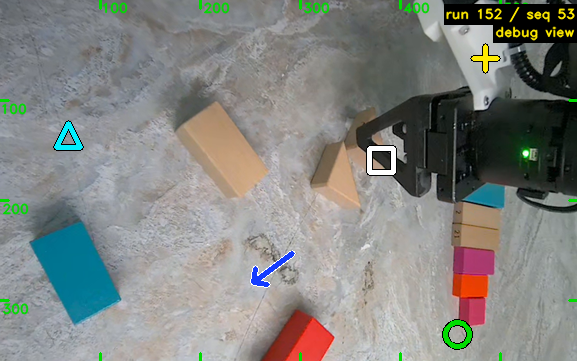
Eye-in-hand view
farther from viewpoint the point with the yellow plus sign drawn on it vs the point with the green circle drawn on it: The point with the green circle drawn on it.
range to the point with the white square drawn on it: 0.30 meters.
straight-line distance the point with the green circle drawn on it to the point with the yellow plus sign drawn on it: 0.30 meters.
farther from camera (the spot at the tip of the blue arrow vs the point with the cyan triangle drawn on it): The spot at the tip of the blue arrow.
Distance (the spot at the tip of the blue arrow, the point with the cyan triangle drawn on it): 0.15 meters.
